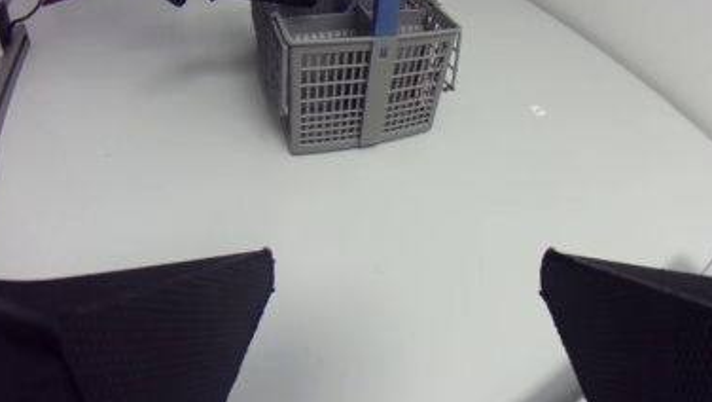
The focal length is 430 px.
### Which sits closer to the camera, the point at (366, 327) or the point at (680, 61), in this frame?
the point at (366, 327)

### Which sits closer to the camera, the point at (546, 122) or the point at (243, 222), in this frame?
the point at (243, 222)

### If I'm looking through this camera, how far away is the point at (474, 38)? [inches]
22.4 inches

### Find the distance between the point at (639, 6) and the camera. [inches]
20.5 inches

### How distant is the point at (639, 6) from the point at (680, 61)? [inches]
4.5 inches

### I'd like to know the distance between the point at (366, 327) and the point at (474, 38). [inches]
18.0 inches

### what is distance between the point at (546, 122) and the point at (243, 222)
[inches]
13.6 inches

